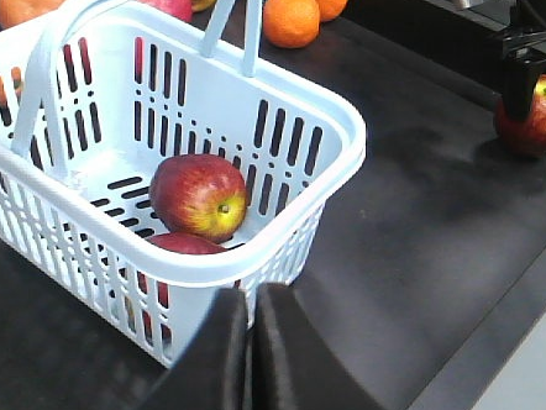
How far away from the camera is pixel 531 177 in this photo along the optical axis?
642mm

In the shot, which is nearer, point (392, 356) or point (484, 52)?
point (392, 356)

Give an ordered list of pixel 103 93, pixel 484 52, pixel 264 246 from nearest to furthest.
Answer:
pixel 264 246 < pixel 103 93 < pixel 484 52

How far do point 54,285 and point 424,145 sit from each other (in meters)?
0.404

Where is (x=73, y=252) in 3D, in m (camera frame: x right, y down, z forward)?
(-0.135, 0.032, 0.412)

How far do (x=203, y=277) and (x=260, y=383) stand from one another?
22.7 centimetres

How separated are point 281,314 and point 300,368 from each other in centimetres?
1.7

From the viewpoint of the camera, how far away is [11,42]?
1.461 ft

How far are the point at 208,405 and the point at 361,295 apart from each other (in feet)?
1.462

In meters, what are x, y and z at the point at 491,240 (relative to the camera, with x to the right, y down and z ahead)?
(0.198, 0.032, 0.574)

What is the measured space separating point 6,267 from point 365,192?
33.1cm

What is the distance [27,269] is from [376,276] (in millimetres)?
287

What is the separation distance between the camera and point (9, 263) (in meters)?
0.495

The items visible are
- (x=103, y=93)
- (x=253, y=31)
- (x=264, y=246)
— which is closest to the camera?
(x=264, y=246)

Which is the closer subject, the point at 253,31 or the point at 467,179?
the point at 253,31

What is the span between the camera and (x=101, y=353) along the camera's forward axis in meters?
0.447

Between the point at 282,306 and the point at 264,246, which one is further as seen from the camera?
the point at 264,246

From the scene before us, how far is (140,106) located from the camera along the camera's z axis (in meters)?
0.555

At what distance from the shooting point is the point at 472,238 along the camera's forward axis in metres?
0.573

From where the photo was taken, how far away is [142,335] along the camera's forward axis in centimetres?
42.6

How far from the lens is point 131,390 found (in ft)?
1.413

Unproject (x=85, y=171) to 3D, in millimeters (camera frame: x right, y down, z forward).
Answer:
(-175, -31, 566)

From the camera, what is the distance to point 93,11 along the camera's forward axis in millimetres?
304
